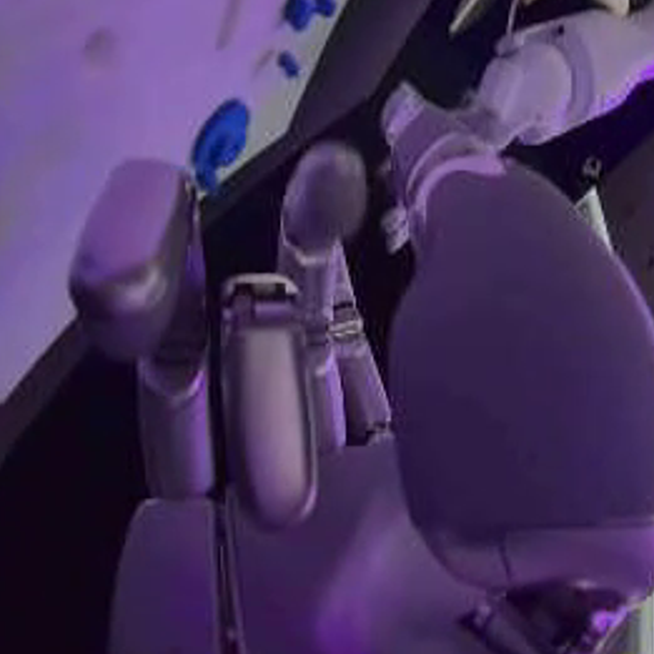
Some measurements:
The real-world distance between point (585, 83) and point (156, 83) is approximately 0.397 m.
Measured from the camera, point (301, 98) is 0.394 m away.
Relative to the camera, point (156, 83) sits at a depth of 0.164 m.
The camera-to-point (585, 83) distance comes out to 0.243 m.
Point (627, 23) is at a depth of 0.217 m.
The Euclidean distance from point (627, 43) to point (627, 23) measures 0.027 m.
